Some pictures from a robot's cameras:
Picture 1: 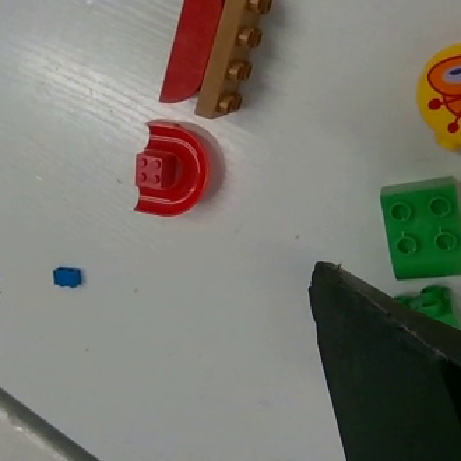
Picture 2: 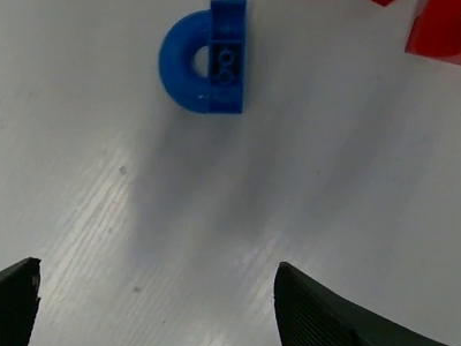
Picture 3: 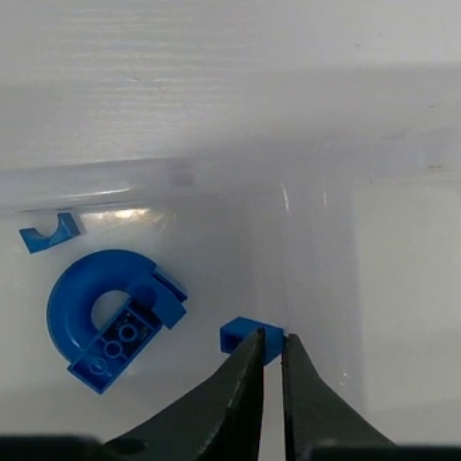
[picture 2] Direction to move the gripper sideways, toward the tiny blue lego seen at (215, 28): right.
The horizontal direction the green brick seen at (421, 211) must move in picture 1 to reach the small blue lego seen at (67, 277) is left.
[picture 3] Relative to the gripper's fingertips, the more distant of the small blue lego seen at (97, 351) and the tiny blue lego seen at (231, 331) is the small blue lego.
